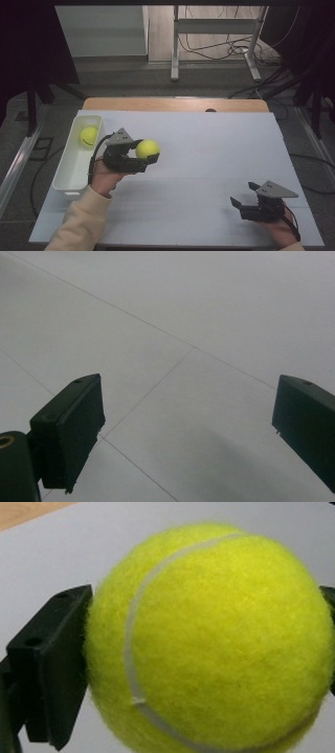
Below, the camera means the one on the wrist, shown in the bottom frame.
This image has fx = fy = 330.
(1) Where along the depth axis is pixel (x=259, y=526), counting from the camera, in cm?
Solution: 43
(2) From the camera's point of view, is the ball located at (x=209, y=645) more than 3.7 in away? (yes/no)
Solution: no
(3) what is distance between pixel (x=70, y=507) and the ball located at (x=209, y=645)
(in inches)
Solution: 16
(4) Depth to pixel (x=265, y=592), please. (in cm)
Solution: 6
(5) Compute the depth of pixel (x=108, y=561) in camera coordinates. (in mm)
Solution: 352
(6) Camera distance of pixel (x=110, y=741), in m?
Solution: 0.23
